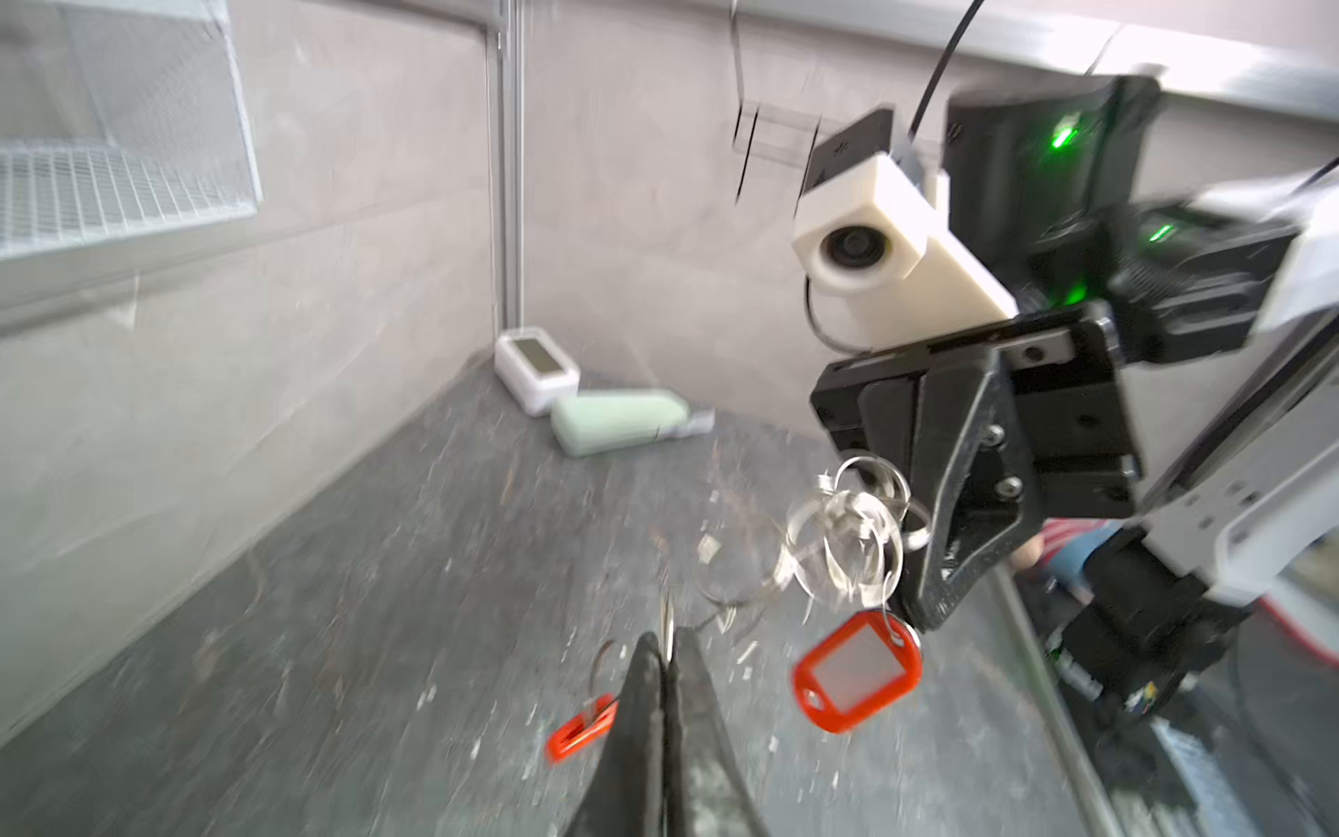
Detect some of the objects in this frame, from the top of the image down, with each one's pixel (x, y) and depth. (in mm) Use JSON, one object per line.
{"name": "white digital timer", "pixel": [529, 363], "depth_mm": 639}
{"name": "light green bottle", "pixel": [584, 425], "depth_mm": 566}

